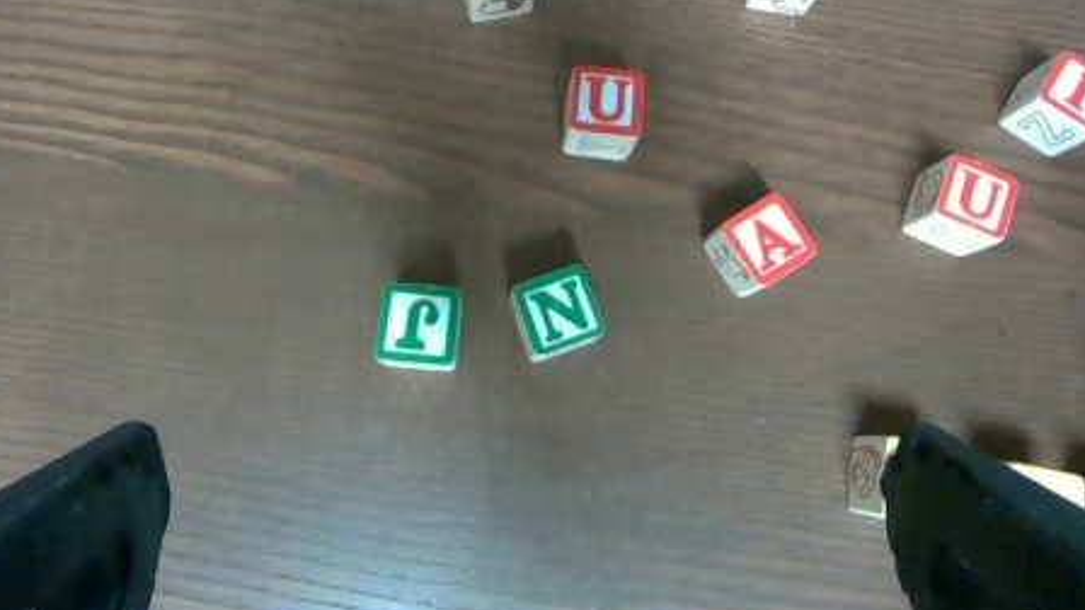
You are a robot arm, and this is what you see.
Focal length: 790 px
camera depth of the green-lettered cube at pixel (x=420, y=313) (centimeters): 30.2
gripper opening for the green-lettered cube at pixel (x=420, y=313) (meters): 0.031
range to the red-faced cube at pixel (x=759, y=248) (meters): 0.316
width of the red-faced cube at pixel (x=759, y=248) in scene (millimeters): 39
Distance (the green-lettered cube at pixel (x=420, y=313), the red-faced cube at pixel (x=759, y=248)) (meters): 0.137
